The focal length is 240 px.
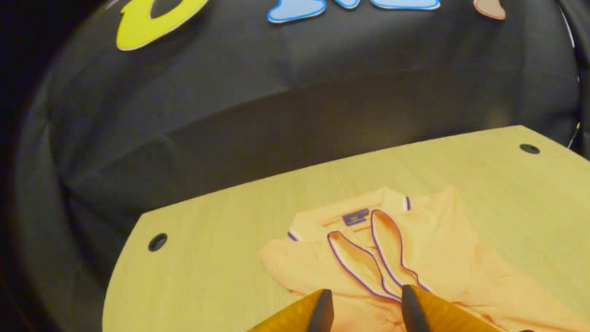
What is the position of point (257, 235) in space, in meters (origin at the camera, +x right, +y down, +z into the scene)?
(-0.058, 0.109, 0.319)

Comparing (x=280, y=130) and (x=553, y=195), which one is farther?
(x=280, y=130)

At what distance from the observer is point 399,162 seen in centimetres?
39.2

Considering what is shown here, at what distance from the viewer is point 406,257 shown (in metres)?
0.199

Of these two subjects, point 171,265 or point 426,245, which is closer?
point 426,245

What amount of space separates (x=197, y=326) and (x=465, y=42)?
738mm

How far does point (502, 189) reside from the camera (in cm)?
24.1

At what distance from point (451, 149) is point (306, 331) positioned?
1.457 ft

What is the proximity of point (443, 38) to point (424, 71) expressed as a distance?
106 millimetres

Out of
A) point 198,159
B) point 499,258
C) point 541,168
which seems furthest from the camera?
point 198,159

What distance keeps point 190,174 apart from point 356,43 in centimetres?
46.5

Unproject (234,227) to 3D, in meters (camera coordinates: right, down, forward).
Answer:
(-0.101, 0.105, 0.354)

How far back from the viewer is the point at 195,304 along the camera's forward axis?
0.229 metres

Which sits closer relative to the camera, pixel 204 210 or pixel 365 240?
pixel 365 240

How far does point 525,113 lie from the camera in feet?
1.211

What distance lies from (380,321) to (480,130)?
56.1 cm

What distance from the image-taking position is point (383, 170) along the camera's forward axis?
382 millimetres

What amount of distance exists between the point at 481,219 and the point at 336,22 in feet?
1.463

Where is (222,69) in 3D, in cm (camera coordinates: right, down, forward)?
(-15.0, -20.8, 40.1)

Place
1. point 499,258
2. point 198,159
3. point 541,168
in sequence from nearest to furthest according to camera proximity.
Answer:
point 499,258, point 541,168, point 198,159

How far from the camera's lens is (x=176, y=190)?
527mm

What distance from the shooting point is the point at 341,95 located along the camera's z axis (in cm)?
43.1

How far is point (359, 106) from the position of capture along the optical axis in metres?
0.441
